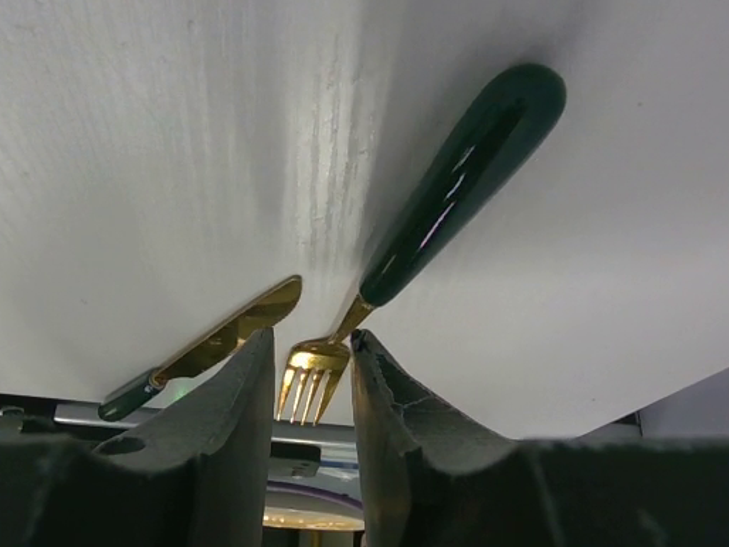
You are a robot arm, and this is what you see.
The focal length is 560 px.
Across, is the dark green handle at 519,105 bigger than 3 centimetres? (Y/N) N.
Between the dark green handle at 519,105 and the knife at 273,306, what's the distance (centimeters)? About 10.9 centimetres.
Next: the knife or the dark green handle at 519,105, which is closer to the camera? It's the dark green handle.
